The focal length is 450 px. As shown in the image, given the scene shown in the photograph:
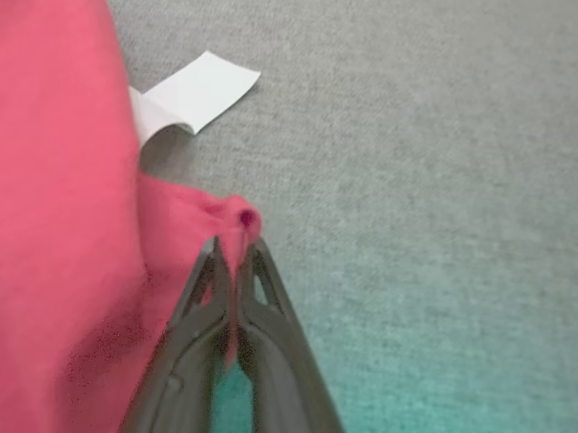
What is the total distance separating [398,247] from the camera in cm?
12.5

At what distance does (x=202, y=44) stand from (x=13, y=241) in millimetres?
108

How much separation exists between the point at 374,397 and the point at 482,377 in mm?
26

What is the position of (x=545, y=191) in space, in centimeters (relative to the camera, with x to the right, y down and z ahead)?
(7.6, -0.8, 14.4)

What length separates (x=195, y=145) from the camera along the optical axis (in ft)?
0.45

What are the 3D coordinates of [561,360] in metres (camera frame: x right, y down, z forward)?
(0.064, 0.034, 0.114)

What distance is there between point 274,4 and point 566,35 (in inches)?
4.97

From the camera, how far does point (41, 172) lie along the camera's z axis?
100 millimetres

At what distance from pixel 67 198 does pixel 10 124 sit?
31 millimetres

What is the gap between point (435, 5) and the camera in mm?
209

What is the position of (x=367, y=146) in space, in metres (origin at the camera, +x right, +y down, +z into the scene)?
(0.024, -0.022, 0.146)

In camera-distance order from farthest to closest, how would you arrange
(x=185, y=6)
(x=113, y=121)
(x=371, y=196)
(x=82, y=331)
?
1. (x=185, y=6)
2. (x=371, y=196)
3. (x=113, y=121)
4. (x=82, y=331)

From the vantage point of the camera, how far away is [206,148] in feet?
0.45

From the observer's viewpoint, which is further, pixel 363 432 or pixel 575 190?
pixel 575 190

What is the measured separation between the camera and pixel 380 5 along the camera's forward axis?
203 mm

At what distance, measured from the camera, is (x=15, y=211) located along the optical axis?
9.5 cm

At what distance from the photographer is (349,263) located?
12.0cm

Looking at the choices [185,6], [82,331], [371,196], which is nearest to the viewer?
[82,331]

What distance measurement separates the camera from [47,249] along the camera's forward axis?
0.296 feet

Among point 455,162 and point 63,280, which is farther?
point 455,162

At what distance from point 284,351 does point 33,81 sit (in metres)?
0.10

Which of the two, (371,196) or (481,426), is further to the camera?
(371,196)

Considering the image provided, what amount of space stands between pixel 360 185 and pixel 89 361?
88mm
